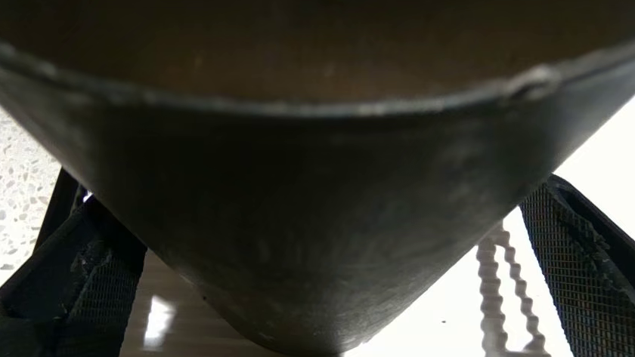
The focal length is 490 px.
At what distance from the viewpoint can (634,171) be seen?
16.2 centimetres

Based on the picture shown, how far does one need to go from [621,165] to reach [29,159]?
248 mm

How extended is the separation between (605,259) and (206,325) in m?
0.095

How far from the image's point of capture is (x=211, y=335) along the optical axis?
128 mm

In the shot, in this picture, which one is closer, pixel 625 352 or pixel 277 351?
pixel 625 352

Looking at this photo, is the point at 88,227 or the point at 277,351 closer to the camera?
the point at 88,227

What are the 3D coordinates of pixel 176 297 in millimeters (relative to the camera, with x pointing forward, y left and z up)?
(133, 39, -33)

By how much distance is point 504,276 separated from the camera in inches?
5.52

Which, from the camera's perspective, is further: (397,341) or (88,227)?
(397,341)

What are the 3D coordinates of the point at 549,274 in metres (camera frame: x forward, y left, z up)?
(0.114, -0.054, -0.022)

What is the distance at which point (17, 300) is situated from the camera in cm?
8.0

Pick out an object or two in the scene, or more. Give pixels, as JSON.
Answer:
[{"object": "dark round cup", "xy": [301, 151]}]

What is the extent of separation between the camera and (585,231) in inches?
4.07

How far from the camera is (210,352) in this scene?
12.6 centimetres

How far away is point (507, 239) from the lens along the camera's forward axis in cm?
14.7

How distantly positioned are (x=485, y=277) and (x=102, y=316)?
101 mm

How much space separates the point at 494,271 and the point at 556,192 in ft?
0.114

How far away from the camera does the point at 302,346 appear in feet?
0.343
